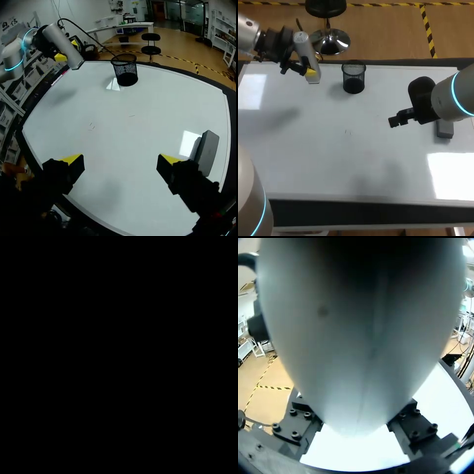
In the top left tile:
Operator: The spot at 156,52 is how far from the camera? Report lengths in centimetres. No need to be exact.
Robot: I'd estimate 128 centimetres.
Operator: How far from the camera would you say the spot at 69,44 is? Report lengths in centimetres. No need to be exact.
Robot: Roughly 23 centimetres from the viewpoint.
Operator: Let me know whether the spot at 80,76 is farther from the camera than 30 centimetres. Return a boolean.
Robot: True
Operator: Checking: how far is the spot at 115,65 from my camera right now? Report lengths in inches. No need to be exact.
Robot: Roughly 12 inches.
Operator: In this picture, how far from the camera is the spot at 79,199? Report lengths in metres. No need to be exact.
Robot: I'd say 0.20 metres.
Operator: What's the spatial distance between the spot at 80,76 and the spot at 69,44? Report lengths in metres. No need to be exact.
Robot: That's roughly 0.26 metres.
